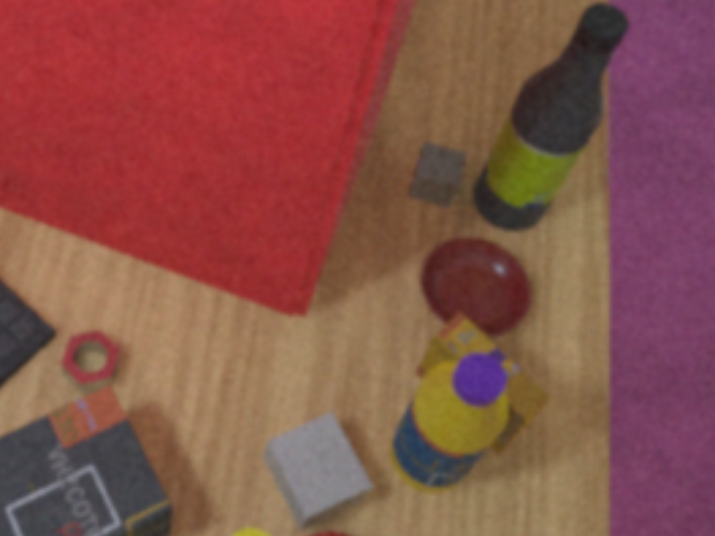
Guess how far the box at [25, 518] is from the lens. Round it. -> approx. 71 centimetres
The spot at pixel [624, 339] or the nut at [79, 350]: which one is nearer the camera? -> the nut at [79, 350]
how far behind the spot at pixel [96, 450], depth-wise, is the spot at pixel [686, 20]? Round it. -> approx. 128 centimetres
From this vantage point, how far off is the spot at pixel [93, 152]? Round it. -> approx. 76 centimetres
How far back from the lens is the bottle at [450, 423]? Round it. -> approx. 74 centimetres
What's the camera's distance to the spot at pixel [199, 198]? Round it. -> approx. 77 centimetres
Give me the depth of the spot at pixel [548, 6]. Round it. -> approx. 106 centimetres
